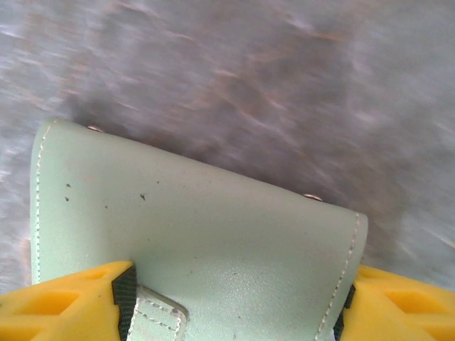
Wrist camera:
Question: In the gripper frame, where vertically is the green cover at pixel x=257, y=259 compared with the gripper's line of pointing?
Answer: Up by 1.4 cm.

